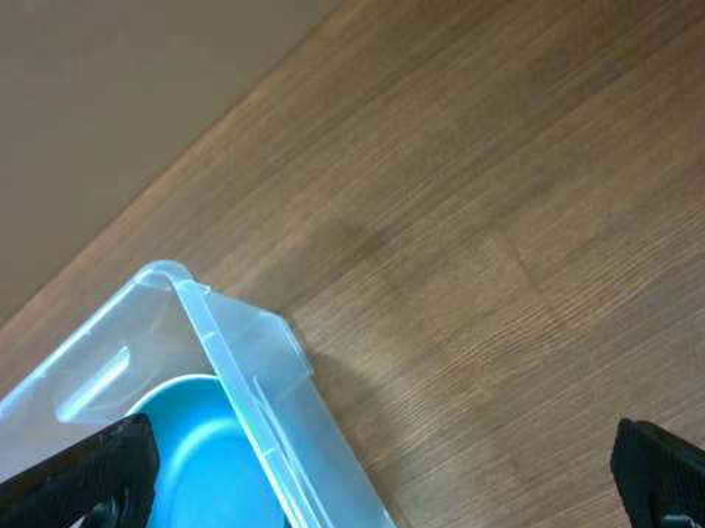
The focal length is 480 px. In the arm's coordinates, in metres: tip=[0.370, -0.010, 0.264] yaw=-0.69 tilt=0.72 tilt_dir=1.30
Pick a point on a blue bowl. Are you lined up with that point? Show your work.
Blue bowl: pixel (216, 496)
Where the gripper would land, going straight down: (525, 390)
Offset right in the image ≈ -0.240 m
Offset up in the image ≈ -0.086 m
Image right, in the arm's axes = (cos(yaw), sin(yaw)) = (cos(-0.69), sin(-0.69)) = (0.771, -0.637)
Image up, in the arm's axes = (-sin(yaw), cos(yaw)) = (0.637, 0.771)
Move = offset right × image right + offset up × image up = -0.240 × (0.771, -0.637) + (-0.086) × (0.637, 0.771) = (-0.240, 0.087) m
New position = tip + move = (0.370, -0.010) + (-0.240, 0.087) = (0.130, 0.077) m
Distance to move = √((-0.240)² + 0.087²) = 0.255 m
Lined up (within 0.02 m)? 0.255 ≥ 0.02, so no
